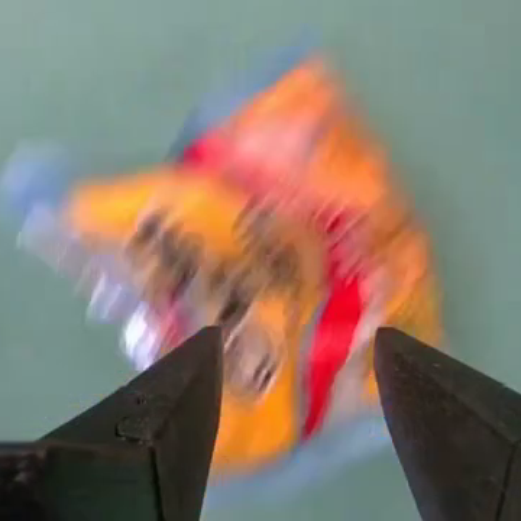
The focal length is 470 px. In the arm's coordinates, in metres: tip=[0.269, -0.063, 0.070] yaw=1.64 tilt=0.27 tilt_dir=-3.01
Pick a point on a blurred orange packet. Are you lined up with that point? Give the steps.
Blurred orange packet: pixel (268, 275)
Going straight down, the gripper lands at: (289, 307)
Error right in the picture ~ -0.007 m
Error up in the picture ~ 0.012 m
Picture right, in the arm's axes = (cos(yaw), sin(yaw)) = (cos(1.64), sin(1.64)) = (-0.069, 0.998)
Picture up, in the arm's axes = (-sin(yaw), cos(yaw)) = (-0.998, -0.069)
Move = error right * picture right + error up * picture up = -0.007 * (-0.069, 0.998) + 0.012 * (-0.998, -0.069) = (-0.011, -0.008) m
New position = tip + move = (0.269, -0.063) + (-0.011, -0.008) = (0.258, -0.071) m
Length of the move = sqrt((-0.011)**2 + (-0.008)**2) = 0.014 m
Lined up (within 0.02 m)? 0.014 < 0.02, so yes
